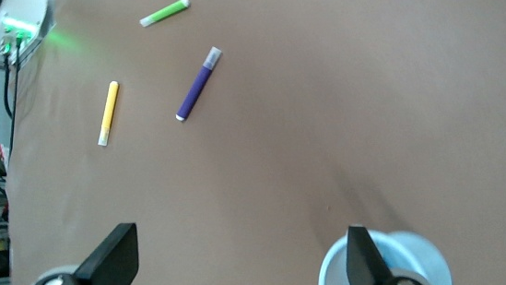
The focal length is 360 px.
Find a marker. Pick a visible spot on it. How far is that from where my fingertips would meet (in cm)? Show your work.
Where the fingertips would meet: pixel (245, 233), depth ≈ 16.4 cm
Marker: pixel (215, 53), depth ≈ 57.5 cm
Ahead = object depth - fingertip depth = 57.5 - 16.4 = 41.1 cm
Right of the fingertips ≈ -7.6 cm
Down from the fingertips ≈ -14.0 cm
Straight-line distance = √(ahead² + right² + down²) = √(41.1² + (-7.6)² + (-14.0)²) = 44.1 cm
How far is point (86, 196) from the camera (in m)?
0.701
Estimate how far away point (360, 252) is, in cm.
12.5
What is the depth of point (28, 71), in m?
1.054
